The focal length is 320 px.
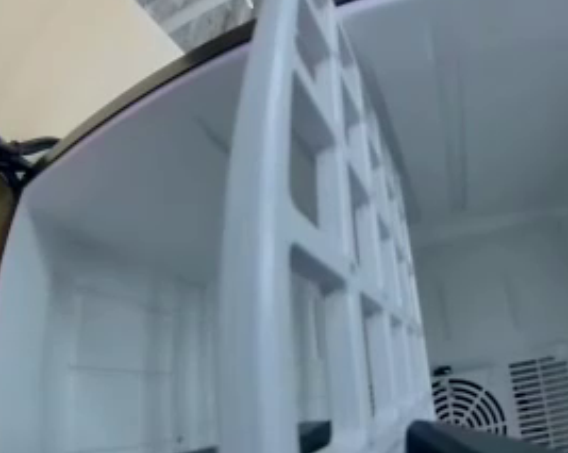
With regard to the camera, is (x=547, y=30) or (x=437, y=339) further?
(x=437, y=339)

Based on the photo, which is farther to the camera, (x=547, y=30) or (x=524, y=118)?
(x=524, y=118)

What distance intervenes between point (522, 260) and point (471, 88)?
0.162 m

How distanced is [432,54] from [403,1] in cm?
2.7

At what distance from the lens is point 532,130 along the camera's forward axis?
142mm

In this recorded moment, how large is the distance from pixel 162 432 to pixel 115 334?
96mm

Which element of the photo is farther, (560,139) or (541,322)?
(541,322)

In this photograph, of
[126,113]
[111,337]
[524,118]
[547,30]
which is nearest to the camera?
[547,30]

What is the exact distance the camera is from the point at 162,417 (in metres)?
0.266

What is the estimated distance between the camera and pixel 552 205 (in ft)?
0.657

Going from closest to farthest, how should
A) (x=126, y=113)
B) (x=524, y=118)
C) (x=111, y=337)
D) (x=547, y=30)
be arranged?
(x=547, y=30)
(x=524, y=118)
(x=126, y=113)
(x=111, y=337)

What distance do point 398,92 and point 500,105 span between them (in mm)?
55

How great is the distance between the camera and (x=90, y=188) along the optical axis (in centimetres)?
21.3

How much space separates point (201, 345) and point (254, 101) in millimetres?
309

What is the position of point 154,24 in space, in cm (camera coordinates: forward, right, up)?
(46.6, -21.0, 30.5)

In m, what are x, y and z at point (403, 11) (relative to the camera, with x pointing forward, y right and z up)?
(0.109, 0.042, 0.086)

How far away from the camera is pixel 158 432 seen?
0.843ft

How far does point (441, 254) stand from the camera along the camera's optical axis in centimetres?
24.8

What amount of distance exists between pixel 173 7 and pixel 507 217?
6.786 ft

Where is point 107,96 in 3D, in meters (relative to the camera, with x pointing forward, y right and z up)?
(0.371, -0.212, 0.152)

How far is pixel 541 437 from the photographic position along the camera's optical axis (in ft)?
0.503

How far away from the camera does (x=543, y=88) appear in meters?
0.119

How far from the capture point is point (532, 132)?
0.472 feet
